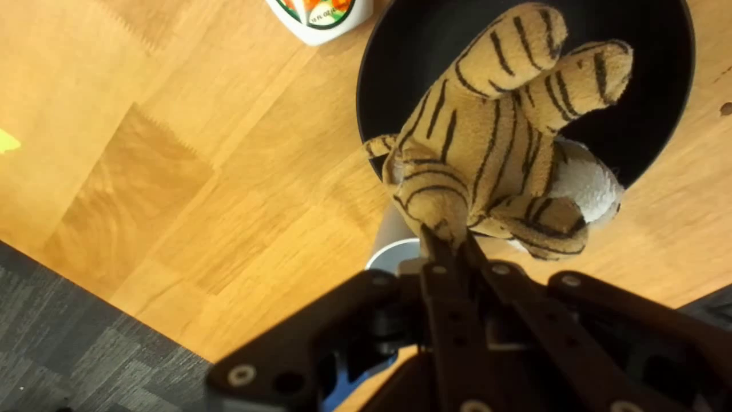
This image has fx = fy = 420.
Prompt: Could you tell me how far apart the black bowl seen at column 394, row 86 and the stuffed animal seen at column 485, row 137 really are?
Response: 11.5cm.

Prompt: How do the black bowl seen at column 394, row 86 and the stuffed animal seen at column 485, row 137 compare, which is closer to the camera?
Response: The stuffed animal.

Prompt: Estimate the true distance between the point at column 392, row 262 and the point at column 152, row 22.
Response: 23.6cm.

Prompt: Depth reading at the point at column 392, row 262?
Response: 30.9cm.

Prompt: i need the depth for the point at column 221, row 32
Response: 28.6cm.

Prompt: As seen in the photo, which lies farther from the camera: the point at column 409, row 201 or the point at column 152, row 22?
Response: The point at column 152, row 22.

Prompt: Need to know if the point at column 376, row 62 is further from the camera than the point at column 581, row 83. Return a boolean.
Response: True

